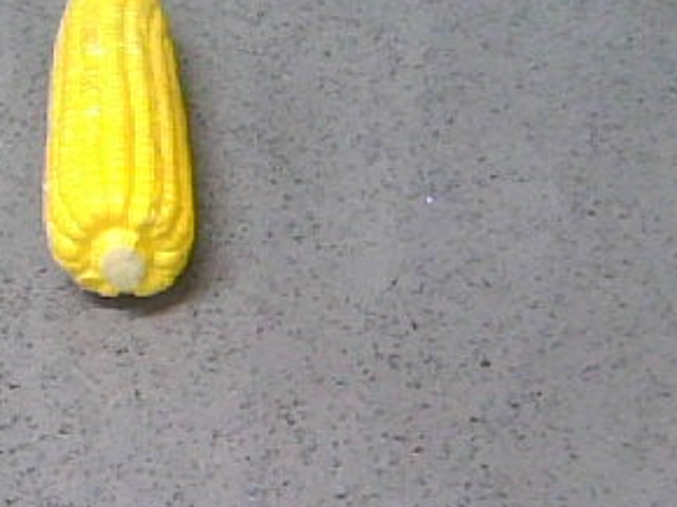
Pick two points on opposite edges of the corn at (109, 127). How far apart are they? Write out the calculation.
True size ≈ 4.6 cm
Endpoints: (50, 127), (185, 127)
Size in the image = 185 - 50 = 135 px
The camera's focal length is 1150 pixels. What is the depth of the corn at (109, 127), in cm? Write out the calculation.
Distance from the camera = focal length * true size / size in the image = 1150 * 4.6 / 135 = 39.2 cm
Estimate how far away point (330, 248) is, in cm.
41.0
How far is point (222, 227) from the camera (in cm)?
41.7
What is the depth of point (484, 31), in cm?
49.6
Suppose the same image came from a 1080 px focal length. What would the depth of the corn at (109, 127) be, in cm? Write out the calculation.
Distance from the camera = focal length * true size / size in the image = 1080 * 4.6 / 135 = 36.8 cm
